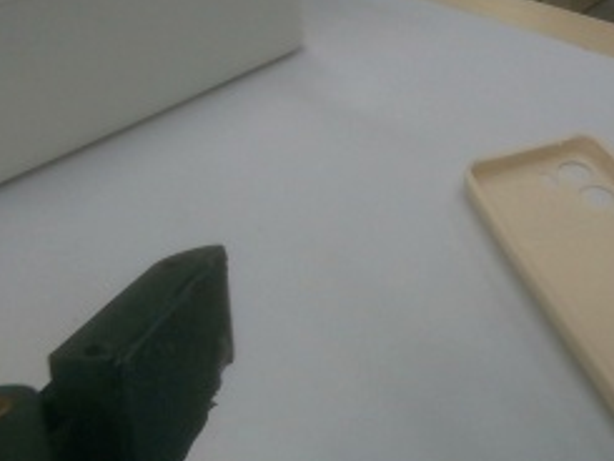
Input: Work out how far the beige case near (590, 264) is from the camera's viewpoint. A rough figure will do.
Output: 23 centimeters.
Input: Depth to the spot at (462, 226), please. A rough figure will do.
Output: 26 centimeters.
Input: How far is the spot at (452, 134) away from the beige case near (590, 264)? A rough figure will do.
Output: 12 centimeters.
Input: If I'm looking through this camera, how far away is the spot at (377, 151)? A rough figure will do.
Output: 31 centimeters.
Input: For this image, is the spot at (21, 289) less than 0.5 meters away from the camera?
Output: Yes.
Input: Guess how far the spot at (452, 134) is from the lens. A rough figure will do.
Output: 31 centimeters.
